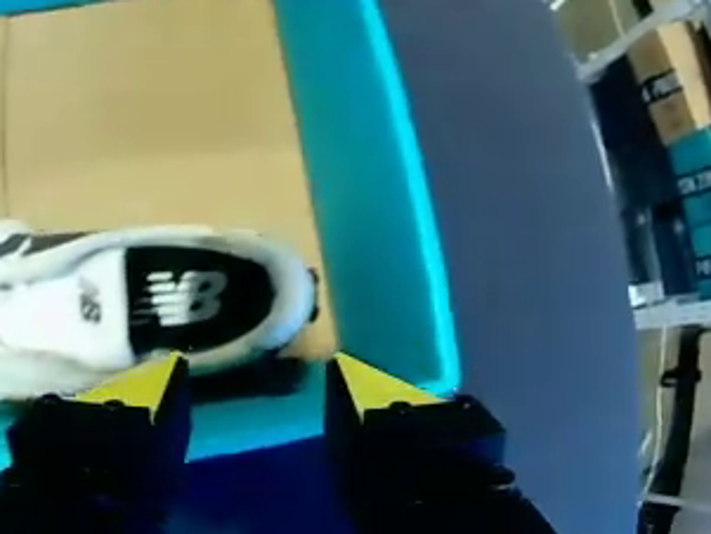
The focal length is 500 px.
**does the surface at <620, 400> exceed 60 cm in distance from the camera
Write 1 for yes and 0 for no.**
0

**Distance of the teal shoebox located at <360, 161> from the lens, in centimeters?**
26.2 cm, roughly.

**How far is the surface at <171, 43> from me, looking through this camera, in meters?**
It's about 0.313 m away.

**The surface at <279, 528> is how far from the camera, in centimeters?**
About 31.8 cm from the camera.

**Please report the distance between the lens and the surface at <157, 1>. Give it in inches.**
Approximately 12.2 in.

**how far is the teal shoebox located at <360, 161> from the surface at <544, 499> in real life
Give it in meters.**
Just about 0.353 m.

